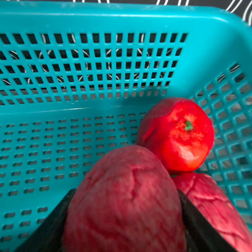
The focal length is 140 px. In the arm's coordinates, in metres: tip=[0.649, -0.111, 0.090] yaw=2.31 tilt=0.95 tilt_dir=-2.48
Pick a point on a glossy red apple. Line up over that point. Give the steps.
Glossy red apple: pixel (177, 134)
Going straight down, the gripper lands at: (127, 198)
Offset right in the image ≈ 0.041 m
Offset up in the image ≈ 0.044 m
Image right, in the arm's axes = (cos(yaw), sin(yaw)) = (cos(2.31), sin(2.31)) = (-0.674, 0.739)
Image up, in the arm's axes = (-sin(yaw), cos(yaw)) = (-0.739, -0.674)
Move = offset right × image right + offset up × image up = 0.041 × (-0.674, 0.739) + 0.044 × (-0.739, -0.674) = (-0.060, 0.001) m
Goal = tip + move = (0.649, -0.111) + (-0.060, 0.001) = (0.589, -0.110) m
Distance to move = √((-0.060)² + 0.001²) = 0.060 m
Lined up before the move (within 0.02 m)? 0.060 ≥ 0.02, so no
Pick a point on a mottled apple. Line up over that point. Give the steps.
Mottled apple: pixel (123, 174)
Going straight down, the gripper lands at: (127, 198)
Offset right in the image ≈ -0.005 m
Offset up in the image ≈ 0.010 m
Image right, in the arm's axes = (cos(yaw), sin(yaw)) = (cos(2.31), sin(2.31)) = (-0.674, 0.739)
Image up, in the arm's axes = (-sin(yaw), cos(yaw)) = (-0.739, -0.674)
Move = offset right × image right + offset up × image up = -0.005 × (-0.674, 0.739) + 0.010 × (-0.739, -0.674) = (-0.004, -0.010) m
Goal = tip + move = (0.649, -0.111) + (-0.004, -0.010) = (0.645, -0.121) m
Distance to move = √((-0.004)² + (-0.010)²) = 0.011 m
Lined up before the move (within 0.02 m)? 0.011 < 0.02, so yes
